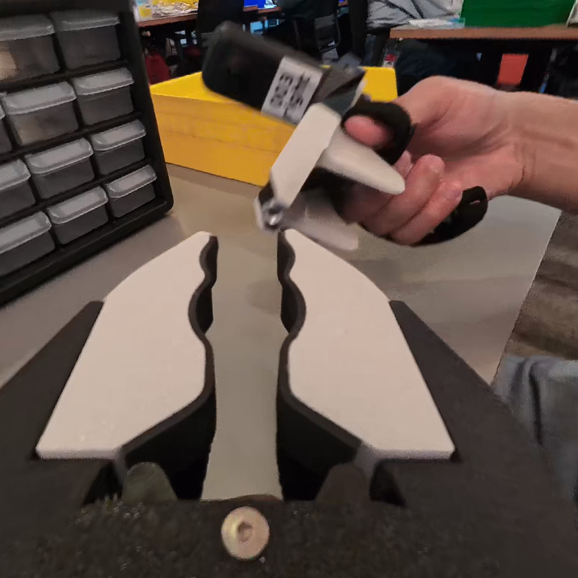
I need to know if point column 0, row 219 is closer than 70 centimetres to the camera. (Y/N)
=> Y
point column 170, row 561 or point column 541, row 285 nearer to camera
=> point column 170, row 561
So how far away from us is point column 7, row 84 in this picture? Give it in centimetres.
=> 25.7 centimetres
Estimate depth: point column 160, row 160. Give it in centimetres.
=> 38.6 centimetres
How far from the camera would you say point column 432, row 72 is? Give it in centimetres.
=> 182.6 centimetres
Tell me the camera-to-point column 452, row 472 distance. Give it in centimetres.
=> 6.4 centimetres
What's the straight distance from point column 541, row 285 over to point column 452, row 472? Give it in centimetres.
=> 156.9 centimetres
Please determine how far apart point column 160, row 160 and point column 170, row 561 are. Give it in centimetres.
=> 39.8 centimetres
